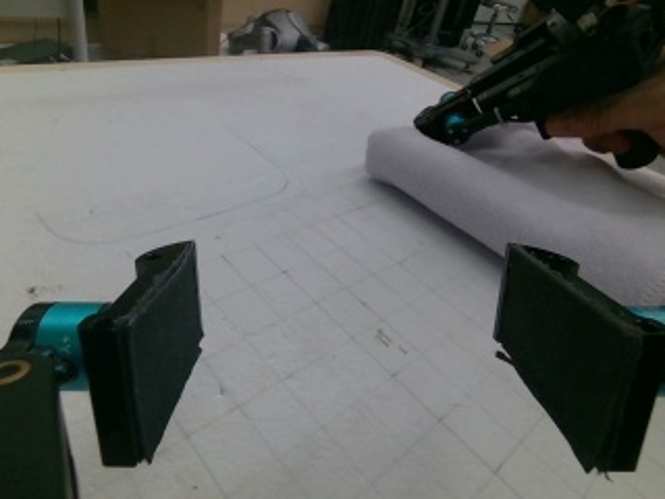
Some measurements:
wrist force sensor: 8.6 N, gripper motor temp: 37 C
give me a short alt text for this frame Wrist view of two black gripper fingers over a white table, with a second gripper touching a folded pale cloth.
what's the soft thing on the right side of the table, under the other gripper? It's a folded pale lavender cloth that looks like a towel or blanket.
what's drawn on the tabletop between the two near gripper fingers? There's a grid of thin, faint lines drawn on the white surface.
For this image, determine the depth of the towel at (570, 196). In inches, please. 10.5 in
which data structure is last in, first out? A stack
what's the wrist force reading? The wrist force sensor reads 8.6 N.
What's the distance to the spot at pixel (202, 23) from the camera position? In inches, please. 78.9 in
